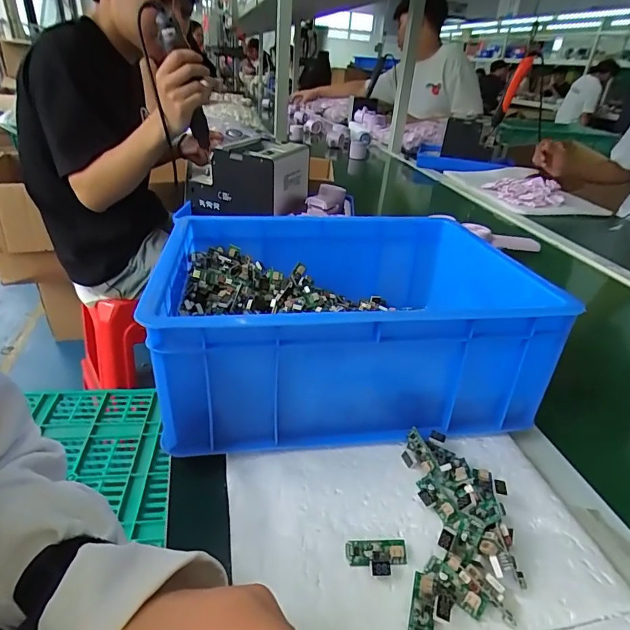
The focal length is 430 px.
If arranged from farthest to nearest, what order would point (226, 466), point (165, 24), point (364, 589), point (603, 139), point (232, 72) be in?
point (232, 72) > point (603, 139) > point (165, 24) > point (226, 466) > point (364, 589)

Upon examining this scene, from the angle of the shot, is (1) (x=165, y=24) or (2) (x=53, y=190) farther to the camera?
(2) (x=53, y=190)

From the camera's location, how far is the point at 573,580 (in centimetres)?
28.0

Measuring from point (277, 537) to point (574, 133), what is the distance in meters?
2.53

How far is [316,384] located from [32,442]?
0.23 m

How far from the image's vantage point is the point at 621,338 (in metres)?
1.01

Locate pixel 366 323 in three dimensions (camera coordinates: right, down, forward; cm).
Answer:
(3.6, 0.6, 30.3)

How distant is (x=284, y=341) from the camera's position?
30.7 cm

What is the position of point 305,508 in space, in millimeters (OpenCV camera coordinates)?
(-7, 140, 312)

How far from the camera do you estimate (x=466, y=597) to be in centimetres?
25.9

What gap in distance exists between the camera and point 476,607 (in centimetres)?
25.7

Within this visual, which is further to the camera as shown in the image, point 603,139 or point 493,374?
point 603,139

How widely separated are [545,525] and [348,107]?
6.388 feet

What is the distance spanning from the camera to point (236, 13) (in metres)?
2.31

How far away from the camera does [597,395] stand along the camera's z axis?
1.02m

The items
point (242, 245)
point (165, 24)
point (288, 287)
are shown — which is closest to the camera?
point (288, 287)

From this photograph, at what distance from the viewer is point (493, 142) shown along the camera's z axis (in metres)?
1.43

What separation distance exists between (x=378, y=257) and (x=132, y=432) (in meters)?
0.59

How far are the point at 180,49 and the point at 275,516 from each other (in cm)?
67.0

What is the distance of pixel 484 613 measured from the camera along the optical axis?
10.20 inches

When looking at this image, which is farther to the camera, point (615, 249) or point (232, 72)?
point (232, 72)

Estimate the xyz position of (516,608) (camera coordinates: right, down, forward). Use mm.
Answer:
(124, 181, 265)

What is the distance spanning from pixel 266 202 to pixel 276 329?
455mm
